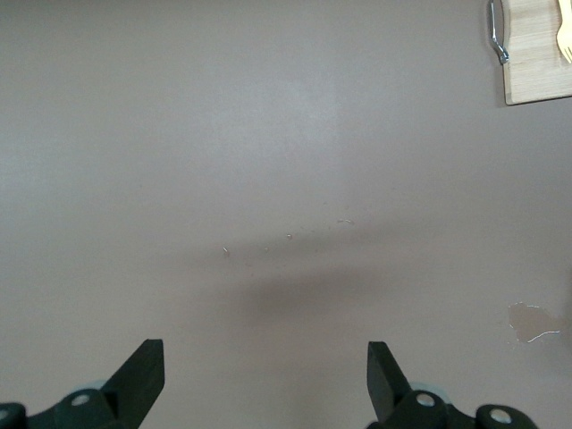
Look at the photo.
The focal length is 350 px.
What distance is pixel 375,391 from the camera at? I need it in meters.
approx. 0.137 meters
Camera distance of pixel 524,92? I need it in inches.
approx. 19.9 inches
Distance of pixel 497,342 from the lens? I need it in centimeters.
approx. 56.6 centimeters
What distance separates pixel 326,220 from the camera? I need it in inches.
approx. 21.3 inches
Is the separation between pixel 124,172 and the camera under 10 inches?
no
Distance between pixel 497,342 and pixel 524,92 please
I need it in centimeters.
approx. 39.6 centimeters
